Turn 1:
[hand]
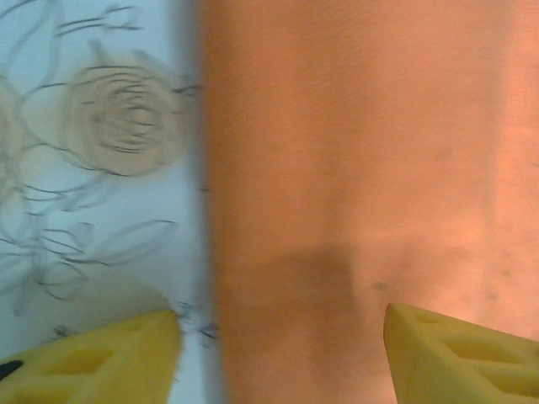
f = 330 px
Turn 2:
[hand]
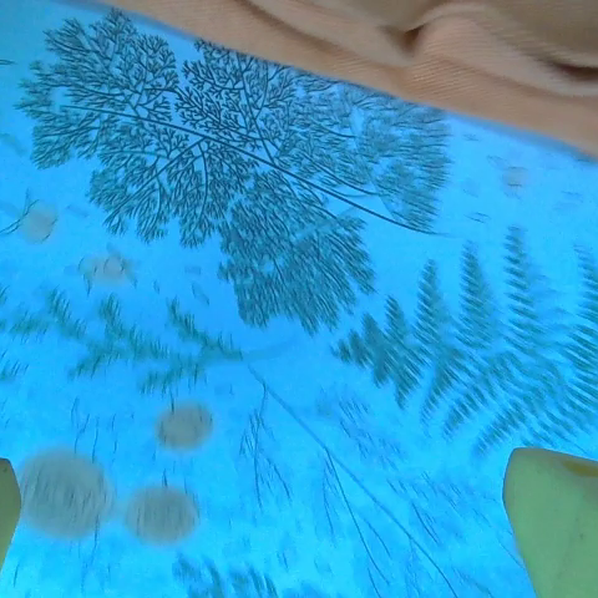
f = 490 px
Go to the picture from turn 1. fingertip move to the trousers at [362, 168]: 3 centimetres to the right; 4 centimetres up; 3 centimetres forward.
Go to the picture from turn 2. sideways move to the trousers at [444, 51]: 6 centimetres to the right.
